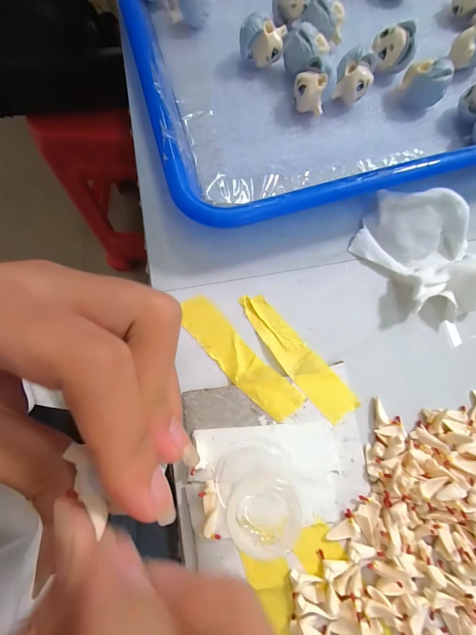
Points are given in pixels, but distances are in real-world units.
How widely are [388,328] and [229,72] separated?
199 mm

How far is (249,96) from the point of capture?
0.564 feet

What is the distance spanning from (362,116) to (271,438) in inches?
8.42

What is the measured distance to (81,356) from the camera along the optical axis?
6.0 cm

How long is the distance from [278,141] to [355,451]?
19.0 centimetres

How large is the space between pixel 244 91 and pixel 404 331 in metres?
0.184

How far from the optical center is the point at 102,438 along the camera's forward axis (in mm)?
63

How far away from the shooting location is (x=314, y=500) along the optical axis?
12.8 cm

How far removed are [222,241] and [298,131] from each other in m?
0.097

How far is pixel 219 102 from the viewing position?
173 millimetres

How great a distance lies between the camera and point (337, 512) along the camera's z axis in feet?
0.426

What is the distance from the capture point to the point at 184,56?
0.184 metres

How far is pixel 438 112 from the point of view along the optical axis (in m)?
0.183

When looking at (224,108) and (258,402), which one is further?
(224,108)

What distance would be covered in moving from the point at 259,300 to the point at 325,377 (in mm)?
57

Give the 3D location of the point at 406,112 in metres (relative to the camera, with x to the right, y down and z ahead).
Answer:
(0.117, -0.142, 0.183)

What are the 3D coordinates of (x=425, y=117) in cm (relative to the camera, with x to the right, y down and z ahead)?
(12.9, -13.7, 18.1)

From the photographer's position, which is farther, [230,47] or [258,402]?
[230,47]

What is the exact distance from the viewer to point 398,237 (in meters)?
0.159

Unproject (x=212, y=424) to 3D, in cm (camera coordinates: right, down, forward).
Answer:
(-1.3, 5.5, 13.6)

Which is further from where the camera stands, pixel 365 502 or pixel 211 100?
pixel 211 100
